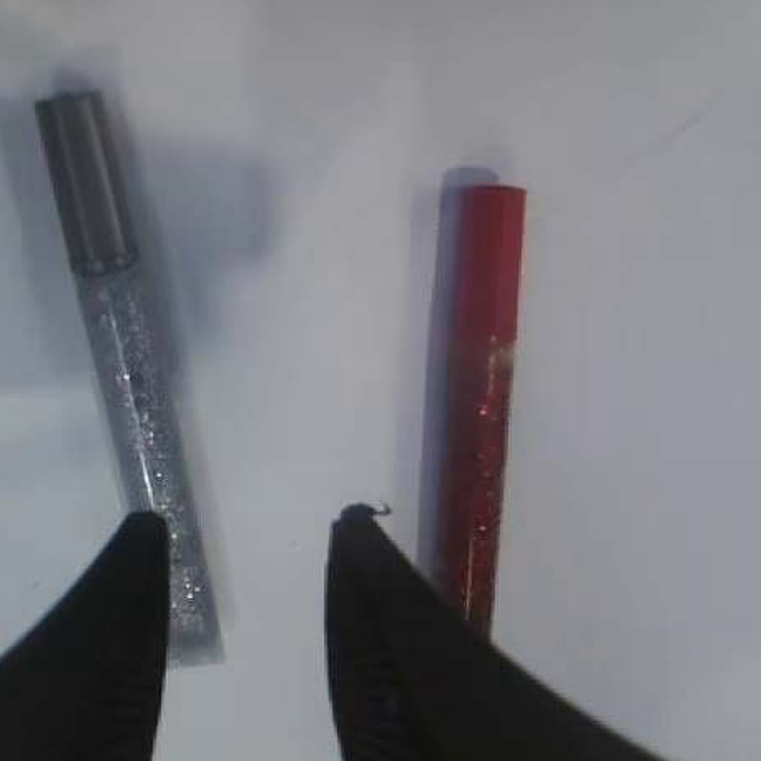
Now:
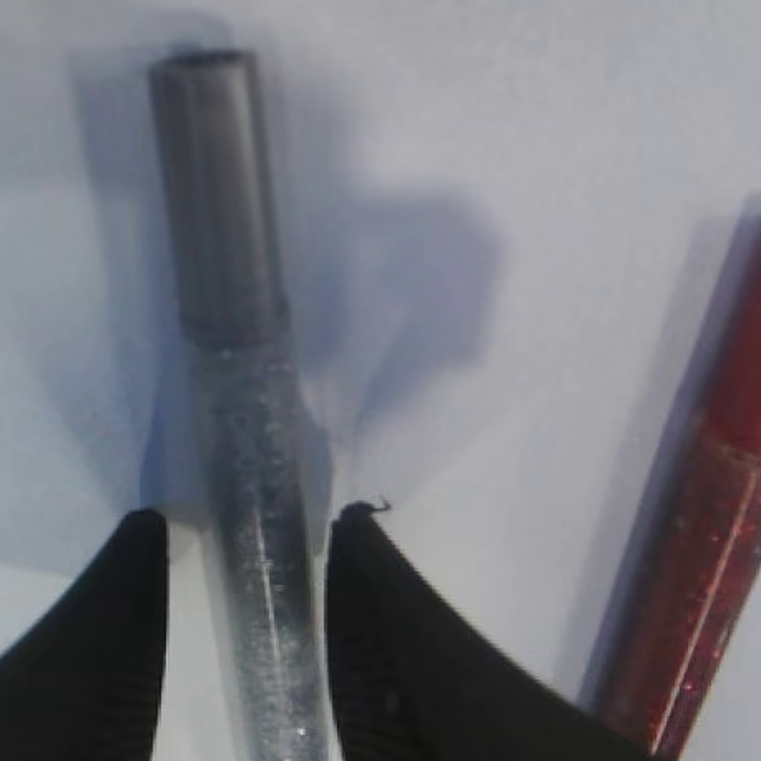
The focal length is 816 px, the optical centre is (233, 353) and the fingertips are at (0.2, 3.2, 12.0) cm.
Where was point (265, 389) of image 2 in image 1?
[125, 302]
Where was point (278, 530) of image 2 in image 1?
[148, 408]
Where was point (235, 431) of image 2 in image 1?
[106, 330]
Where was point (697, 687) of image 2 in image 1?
[487, 533]
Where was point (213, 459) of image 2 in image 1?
[99, 359]
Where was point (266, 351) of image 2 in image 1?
[124, 274]
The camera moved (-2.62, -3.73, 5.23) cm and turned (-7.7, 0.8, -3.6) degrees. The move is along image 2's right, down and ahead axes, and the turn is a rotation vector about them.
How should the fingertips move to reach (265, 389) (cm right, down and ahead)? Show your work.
Same point in image 1: (125, 302)
Lens distortion: small
With the camera's turn undone = (125, 302) rotated by (7.7, -0.8, 3.6) degrees = (118, 183)
Shift in y = 183 - 389 = -206 px
Pixels from centre = 183 - 353 = -170 px
Depth = (focal length * move down - pixels from centre * move ahead) / shift = (816 * (-3.73) - (-170) * 5.23) / (-206) = (-3043.68 - (-889.1)) / (-206) = -2154.58 / (-206) = 10.5 cm
Right of the camera = (x - centre x) * depth / focal length = (265 - 233) * 10.5 / 816 = 0.4 cm
Down from the camera = (y - centre y) * depth / focal length = (389 - 353) * 10.5 / 816 = 0.5 cm
From the fingertips = (right, down, depth) - fingertips = (0.4, 0.5, 10.5) - (0.2, 3.2, 12.0) = (0.2, -2.7, -1.5) cm
Between the fingers? no
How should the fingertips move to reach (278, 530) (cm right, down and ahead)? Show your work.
Same point in image 1: (148, 408)
Lens distortion: small
With the camera's turn undone = (148, 408) rotated by (7.7, -0.8, 3.6) degrees = (137, 292)
Shift in y = 292 - 530 = -238 px
Pixels from centre = 292 - 353 = -61 px
Depth = (focal length * move down - pixels from centre * move ahead) / shift = (816 * (-3.73) - (-61) * 5.23) / (-238) = (-3043.68 - (-319.03)) / (-238) = -2724.65 / (-238) = 11.4 cm
Right of the camera = (x - centre x) * depth / focal length = (278 - 233) * 11.4 / 816 = 0.6 cm
Down from the camera = (y - centre y) * depth / focal length = (530 - 353) * 11.4 / 816 = 2.5 cm
From the fingertips = (right, down, depth) - fingertips = (0.6, 2.5, 11.4) - (0.2, 3.2, 12.0) = (0.4, -0.7, -0.6) cm
Between the fingers? yes
